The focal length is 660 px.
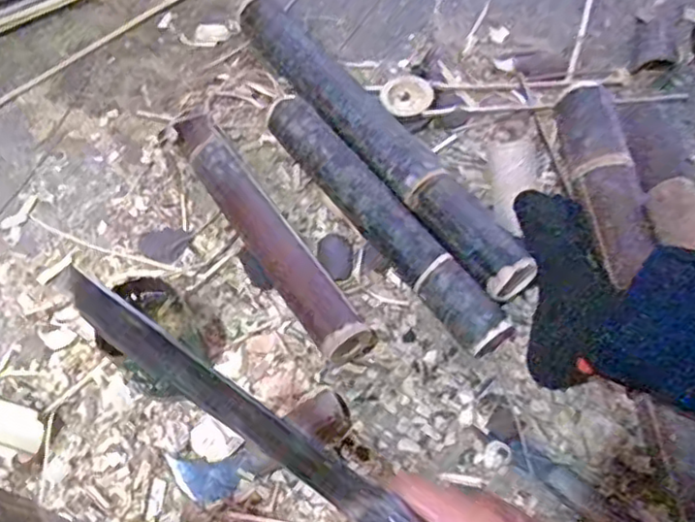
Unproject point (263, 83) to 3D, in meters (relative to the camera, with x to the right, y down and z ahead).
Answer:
(-0.127, -0.258, 0.969)

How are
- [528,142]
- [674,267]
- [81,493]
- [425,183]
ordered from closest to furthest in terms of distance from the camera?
[81,493] → [674,267] → [425,183] → [528,142]

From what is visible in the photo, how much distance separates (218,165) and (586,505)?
573 mm

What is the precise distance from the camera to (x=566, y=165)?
899mm

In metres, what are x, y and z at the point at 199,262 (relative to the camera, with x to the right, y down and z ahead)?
(-0.190, 0.002, 0.820)

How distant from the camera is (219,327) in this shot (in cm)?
78.0

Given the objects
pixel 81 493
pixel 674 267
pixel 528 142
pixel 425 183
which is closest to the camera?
pixel 81 493

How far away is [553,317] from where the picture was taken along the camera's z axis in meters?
0.791

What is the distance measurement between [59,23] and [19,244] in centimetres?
42.6

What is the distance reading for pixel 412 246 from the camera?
2.606ft

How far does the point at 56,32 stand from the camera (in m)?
1.038

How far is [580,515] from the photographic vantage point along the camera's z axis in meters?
0.688

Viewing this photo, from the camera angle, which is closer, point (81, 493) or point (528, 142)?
point (81, 493)

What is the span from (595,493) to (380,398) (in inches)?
9.17

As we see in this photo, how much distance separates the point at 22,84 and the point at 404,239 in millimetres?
645

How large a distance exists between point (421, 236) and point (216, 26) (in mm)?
528

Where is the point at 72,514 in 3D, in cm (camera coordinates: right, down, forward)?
(-29.2, 27.0, 65.7)

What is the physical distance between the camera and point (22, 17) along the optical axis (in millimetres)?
1029

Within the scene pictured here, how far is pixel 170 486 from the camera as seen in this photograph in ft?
2.255

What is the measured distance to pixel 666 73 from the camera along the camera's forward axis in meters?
0.996

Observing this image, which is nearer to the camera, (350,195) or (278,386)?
(278,386)

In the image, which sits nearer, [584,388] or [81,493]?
[81,493]

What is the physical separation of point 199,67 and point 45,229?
35.1 cm
